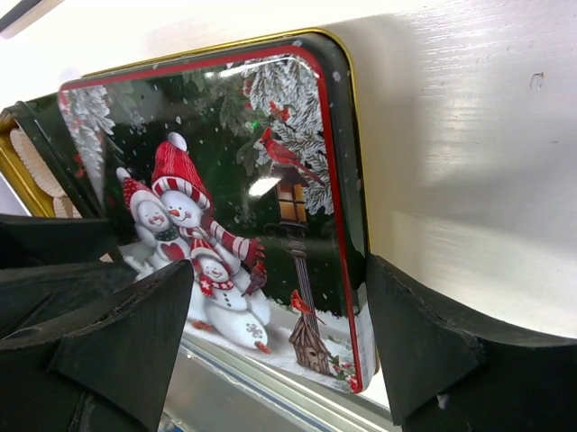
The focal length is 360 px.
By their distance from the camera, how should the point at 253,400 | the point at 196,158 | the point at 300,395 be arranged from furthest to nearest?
1. the point at 253,400
2. the point at 300,395
3. the point at 196,158

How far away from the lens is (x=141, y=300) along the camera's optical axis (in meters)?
0.098

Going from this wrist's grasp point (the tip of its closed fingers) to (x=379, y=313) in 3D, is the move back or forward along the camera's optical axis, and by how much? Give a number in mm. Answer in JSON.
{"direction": "back", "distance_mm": 24}

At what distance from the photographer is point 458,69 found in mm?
117

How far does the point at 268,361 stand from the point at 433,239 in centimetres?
11.1

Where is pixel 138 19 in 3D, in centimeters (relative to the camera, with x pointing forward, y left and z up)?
(20.1, 8.7, 11.4)

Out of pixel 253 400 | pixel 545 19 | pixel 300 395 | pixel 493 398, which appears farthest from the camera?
pixel 253 400

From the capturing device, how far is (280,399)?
396 millimetres

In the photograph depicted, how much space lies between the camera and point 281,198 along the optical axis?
0.135 metres

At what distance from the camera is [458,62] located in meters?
0.116

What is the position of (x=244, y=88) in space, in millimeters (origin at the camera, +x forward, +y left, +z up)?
(120, 15, 44)

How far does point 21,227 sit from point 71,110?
0.092m

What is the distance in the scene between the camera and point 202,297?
0.202 metres

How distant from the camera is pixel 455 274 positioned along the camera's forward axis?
0.162 metres

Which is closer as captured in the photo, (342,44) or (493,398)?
(493,398)

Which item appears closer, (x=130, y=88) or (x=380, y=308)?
(x=380, y=308)

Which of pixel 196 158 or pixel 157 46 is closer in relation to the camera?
pixel 196 158

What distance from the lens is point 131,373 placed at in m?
0.091

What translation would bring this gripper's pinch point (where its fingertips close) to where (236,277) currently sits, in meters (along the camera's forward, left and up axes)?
(0.026, 0.021, -0.010)

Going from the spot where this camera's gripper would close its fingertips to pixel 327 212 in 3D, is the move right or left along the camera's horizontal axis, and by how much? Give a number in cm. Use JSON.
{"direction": "right", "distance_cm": 1.9}

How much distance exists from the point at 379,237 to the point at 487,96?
8.1cm

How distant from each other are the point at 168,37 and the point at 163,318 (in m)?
0.157

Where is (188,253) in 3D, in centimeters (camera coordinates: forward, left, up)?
(18.7, 5.3, -1.8)

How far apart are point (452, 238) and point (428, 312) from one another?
7.7 cm

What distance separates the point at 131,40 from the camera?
0.215 metres

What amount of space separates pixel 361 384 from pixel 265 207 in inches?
3.76

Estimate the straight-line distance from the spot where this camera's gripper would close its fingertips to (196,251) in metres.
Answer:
0.054
